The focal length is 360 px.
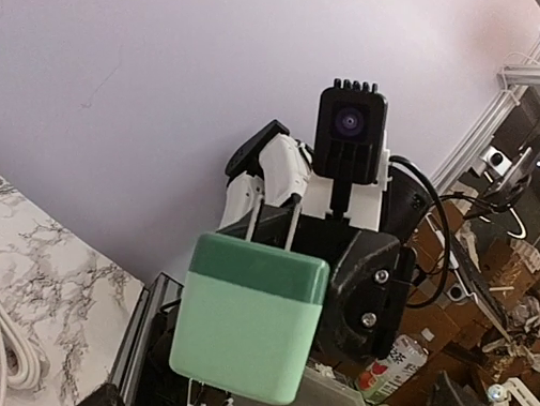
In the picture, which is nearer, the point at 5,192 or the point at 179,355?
the point at 179,355

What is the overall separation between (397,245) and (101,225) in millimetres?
556

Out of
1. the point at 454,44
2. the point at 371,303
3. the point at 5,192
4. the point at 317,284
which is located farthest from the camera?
the point at 454,44

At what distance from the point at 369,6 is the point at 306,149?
27.3 cm

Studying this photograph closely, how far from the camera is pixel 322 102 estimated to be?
0.618 ft

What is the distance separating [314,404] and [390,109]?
0.551 m

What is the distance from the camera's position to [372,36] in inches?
21.71

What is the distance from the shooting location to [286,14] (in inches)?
20.80

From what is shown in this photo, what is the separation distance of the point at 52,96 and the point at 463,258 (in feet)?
2.481

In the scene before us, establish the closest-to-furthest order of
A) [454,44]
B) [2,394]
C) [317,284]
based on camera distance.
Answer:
[317,284] → [2,394] → [454,44]

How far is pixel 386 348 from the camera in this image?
0.573 ft

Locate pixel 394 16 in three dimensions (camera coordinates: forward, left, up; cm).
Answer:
(54.4, -21.2, 32.2)

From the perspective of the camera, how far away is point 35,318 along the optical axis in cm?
34.9

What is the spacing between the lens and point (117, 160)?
564mm

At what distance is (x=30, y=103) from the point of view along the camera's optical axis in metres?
0.513

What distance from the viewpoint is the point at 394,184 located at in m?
0.256

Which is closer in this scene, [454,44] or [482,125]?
[454,44]

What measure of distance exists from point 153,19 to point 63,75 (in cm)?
17.5

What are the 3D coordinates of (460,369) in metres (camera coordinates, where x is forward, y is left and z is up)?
(2.392, -1.519, -1.305)

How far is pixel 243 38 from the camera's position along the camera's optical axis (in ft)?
1.749

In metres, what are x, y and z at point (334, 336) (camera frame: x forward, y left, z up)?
(0.125, -0.023, -0.049)

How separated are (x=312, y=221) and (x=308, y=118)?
1.366 feet
